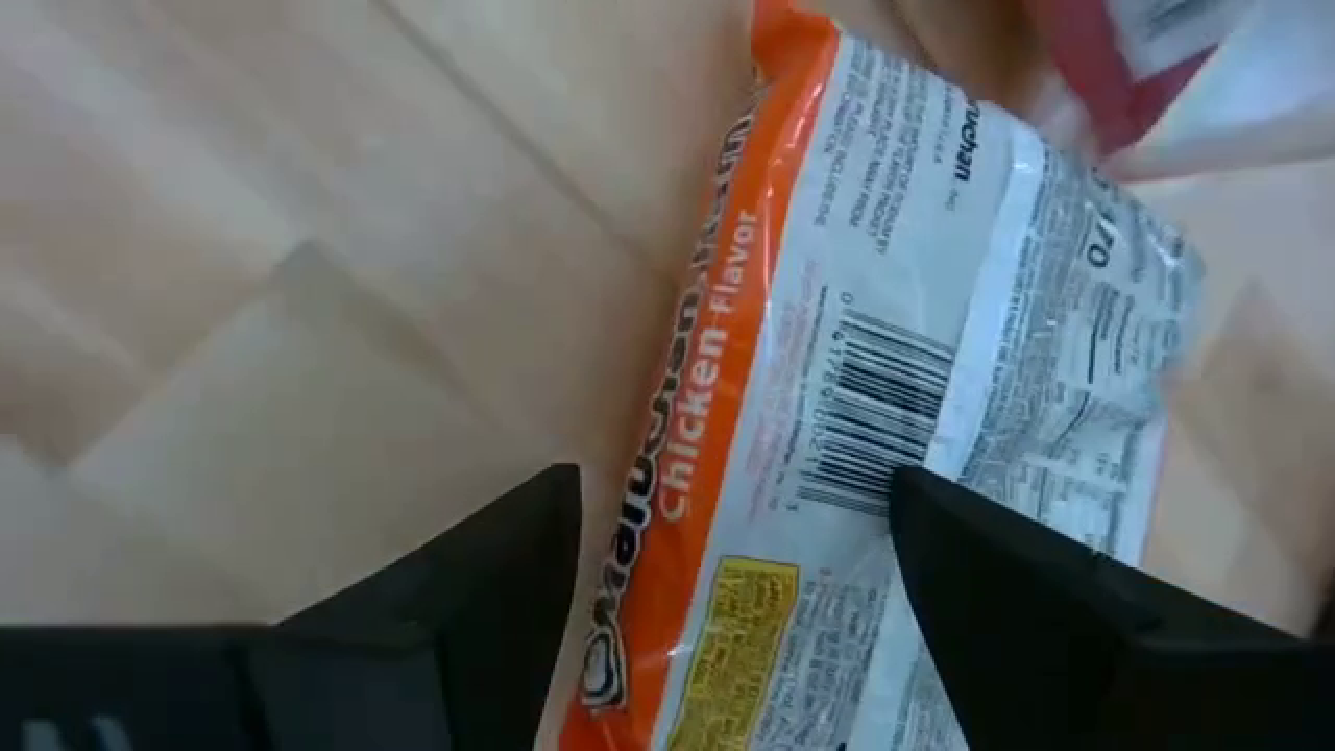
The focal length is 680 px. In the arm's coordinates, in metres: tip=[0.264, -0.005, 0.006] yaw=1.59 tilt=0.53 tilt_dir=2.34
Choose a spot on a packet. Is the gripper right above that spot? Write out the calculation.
Packet: at (939, 299)
Going straight down, the gripper lands at: (744, 495)
Error right in the image ≈ 0.027 m
Error up in the image ≈ 0.031 m
Image right, in the arm's axes = (cos(yaw), sin(yaw)) = (cos(1.59), sin(1.59)) = (-0.019, 1.000)
Image up, in the arm's axes = (-sin(yaw), cos(yaw)) = (-1.000, -0.019)
Move = error right × image right + error up × image up = 0.027 × (-0.019, 1.000) + 0.031 × (-1.000, -0.019) = (-0.032, 0.026) m
Goal = tip + move = (0.264, -0.005) + (-0.032, 0.026) = (0.232, 0.021) m
Distance to move = √((-0.032)² + 0.026²) = 0.041 m
Lined up (within 0.02 m)? 0.041 ≥ 0.02, so no
